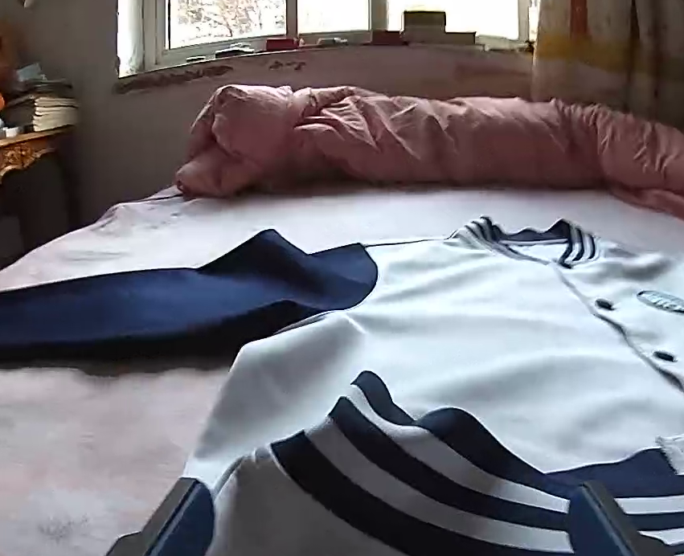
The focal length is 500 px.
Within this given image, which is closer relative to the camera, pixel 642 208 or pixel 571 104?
pixel 642 208

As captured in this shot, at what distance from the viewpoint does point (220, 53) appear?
4.477 ft

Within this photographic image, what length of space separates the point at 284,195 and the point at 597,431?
814 millimetres

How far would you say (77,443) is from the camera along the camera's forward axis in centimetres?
24.3

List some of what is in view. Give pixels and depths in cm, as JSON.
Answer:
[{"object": "jacket", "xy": [534, 376], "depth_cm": 29.4}, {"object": "puffy pink quilt", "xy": [510, 151], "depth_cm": 102.4}]

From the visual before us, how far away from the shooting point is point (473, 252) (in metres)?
0.552

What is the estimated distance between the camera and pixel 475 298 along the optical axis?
1.418ft

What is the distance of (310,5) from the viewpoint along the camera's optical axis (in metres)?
1.408

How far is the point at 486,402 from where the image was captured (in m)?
0.271

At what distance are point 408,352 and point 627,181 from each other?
2.928 ft

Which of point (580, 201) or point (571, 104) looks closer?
point (580, 201)

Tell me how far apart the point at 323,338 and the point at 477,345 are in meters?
0.110

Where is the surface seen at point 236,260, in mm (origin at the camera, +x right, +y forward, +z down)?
(-110, 510, -20)

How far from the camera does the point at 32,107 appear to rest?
1149 millimetres

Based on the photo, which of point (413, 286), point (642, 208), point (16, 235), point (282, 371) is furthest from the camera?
point (16, 235)

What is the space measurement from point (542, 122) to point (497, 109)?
112mm

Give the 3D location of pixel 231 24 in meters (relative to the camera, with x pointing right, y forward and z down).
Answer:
(-0.371, 1.439, -0.837)

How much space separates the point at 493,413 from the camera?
25.9 cm
